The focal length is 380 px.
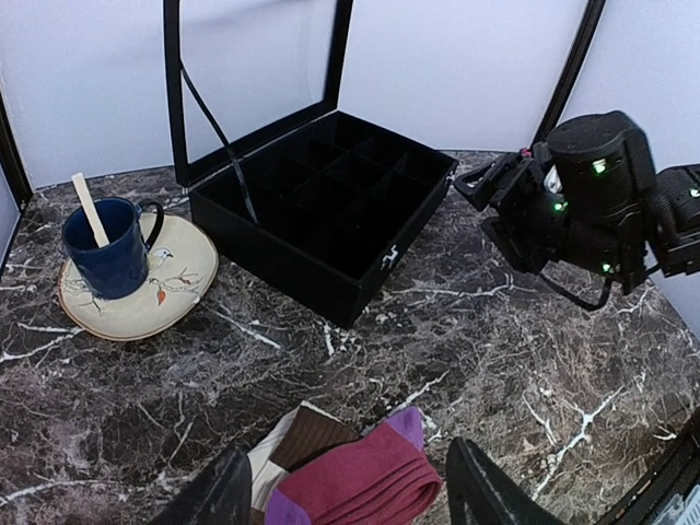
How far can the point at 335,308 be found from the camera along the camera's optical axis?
400 mm

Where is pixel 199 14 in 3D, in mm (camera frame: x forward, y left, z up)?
(448, 210, 371)

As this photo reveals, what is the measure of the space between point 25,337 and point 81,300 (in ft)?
0.290

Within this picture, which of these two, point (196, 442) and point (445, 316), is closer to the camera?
point (196, 442)

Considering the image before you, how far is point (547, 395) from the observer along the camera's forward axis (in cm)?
38.2

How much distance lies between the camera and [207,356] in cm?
36.2

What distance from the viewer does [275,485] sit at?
0.899 ft

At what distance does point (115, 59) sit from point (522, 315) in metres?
0.705

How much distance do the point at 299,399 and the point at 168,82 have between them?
0.351m

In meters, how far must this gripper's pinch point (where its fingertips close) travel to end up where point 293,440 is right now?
0.231

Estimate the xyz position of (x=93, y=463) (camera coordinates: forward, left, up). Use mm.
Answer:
(258, 226, -182)

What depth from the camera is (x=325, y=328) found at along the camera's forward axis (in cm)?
41.2

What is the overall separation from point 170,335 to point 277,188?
27.4cm

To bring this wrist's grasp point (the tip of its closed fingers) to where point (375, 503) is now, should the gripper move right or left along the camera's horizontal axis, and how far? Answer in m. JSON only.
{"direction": "right", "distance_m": 0.025}

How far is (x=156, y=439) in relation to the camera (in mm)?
291

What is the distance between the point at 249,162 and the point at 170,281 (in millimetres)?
198

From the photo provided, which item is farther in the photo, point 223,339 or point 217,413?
point 223,339

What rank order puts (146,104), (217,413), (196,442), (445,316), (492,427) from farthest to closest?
1. (146,104)
2. (445,316)
3. (492,427)
4. (217,413)
5. (196,442)

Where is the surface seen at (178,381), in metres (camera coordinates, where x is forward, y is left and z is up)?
(0.336, 0.160, -0.116)

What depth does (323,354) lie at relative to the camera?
0.386 metres

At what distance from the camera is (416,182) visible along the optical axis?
0.553 m

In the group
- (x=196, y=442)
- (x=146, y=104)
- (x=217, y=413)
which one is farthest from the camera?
(x=146, y=104)

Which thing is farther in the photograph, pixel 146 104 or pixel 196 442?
pixel 146 104

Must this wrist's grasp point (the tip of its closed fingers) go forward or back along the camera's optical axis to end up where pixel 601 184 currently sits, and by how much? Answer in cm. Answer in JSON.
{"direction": "forward", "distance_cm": 10.7}

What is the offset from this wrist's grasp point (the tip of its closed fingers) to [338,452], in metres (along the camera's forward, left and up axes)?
(0.196, 0.004, -0.105)

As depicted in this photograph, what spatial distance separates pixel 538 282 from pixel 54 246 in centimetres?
71.5

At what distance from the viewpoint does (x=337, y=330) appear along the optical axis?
411 millimetres
